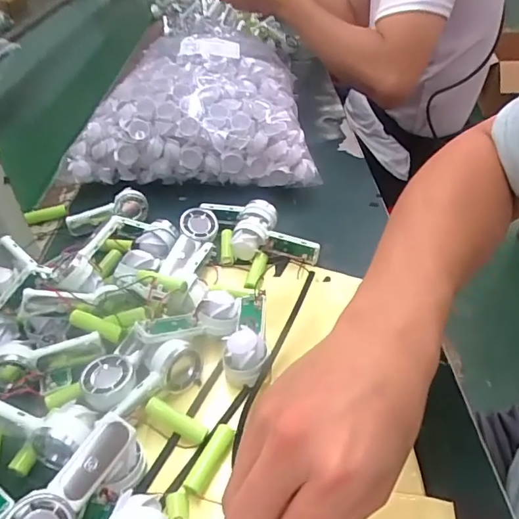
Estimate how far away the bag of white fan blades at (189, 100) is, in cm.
65.3
